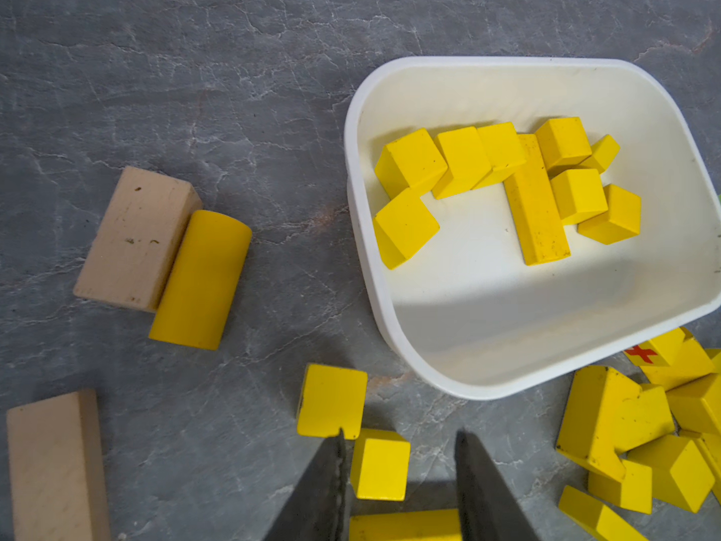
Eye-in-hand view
The yellow cube seen at <334, 388>, as compared with the small cube seen at <612, 227>, is found further to the left in the image.
Against the yellow cube seen at <334, 388>, in depth from the camera, the small cube seen at <612, 227> is farther.
the on-screen vertical direction for getting the small cube seen at <612, 227> to the yellow cube seen at <334, 388> is down
